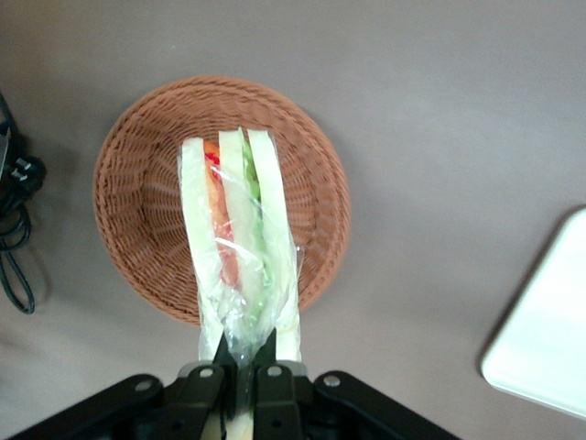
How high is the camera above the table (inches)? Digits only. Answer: 16.8
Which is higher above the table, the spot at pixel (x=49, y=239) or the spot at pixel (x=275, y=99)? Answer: spot at pixel (x=275, y=99)
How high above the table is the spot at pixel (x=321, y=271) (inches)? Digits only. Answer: 2.2
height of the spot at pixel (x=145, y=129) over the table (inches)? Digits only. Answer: 1.6
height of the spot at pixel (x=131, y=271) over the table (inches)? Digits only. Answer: 1.9
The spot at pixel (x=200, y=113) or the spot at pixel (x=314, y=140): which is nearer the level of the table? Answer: spot at pixel (x=200, y=113)
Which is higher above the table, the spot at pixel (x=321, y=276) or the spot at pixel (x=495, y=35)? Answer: spot at pixel (x=321, y=276)
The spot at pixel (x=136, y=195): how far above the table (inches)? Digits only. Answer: 0.7
